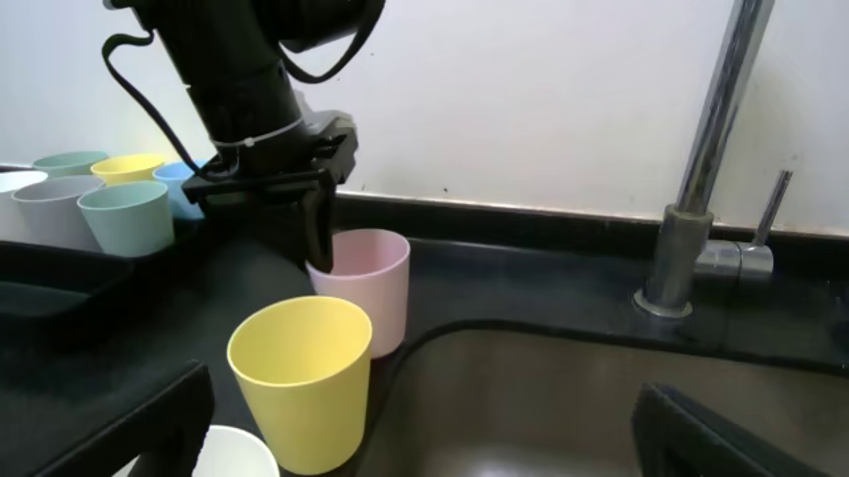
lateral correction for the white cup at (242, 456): 108 mm to the left
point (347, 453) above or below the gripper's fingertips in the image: below
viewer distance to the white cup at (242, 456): 253 mm
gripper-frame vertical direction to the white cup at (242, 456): down
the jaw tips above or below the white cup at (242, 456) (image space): above
